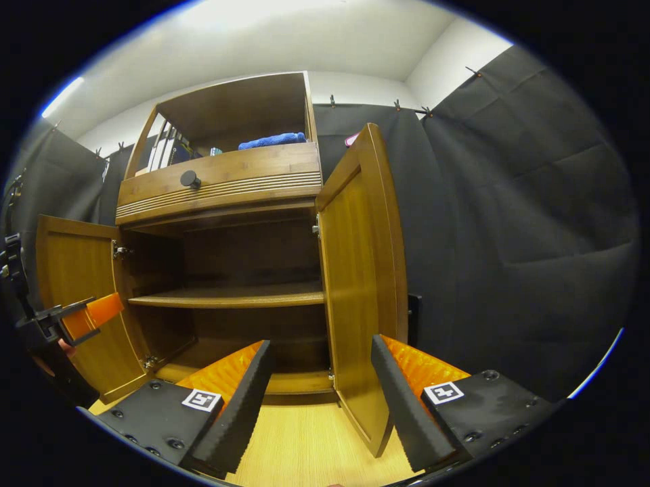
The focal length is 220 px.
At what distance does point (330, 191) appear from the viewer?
1.145 feet

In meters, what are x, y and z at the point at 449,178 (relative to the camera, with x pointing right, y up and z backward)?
(0.686, 0.402, -1.003)

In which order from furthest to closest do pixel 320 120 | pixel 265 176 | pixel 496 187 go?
pixel 320 120 > pixel 496 187 > pixel 265 176

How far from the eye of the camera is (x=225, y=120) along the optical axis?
767 mm

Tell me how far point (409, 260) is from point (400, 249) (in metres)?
0.897

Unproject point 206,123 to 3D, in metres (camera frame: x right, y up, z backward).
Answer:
(-0.536, 0.639, -0.753)

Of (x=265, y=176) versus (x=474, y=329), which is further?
(x=474, y=329)

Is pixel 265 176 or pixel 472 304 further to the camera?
pixel 472 304

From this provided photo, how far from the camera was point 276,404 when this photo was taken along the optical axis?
1.619 ft

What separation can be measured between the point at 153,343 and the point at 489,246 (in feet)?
4.675

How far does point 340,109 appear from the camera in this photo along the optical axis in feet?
3.503

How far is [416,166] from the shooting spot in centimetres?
103.3

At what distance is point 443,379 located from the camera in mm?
73

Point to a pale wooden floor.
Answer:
[314, 446]

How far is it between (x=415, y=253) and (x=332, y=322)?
2.316 ft

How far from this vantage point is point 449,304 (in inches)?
37.82

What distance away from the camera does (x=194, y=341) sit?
0.746 meters

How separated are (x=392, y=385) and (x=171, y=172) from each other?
65.4cm
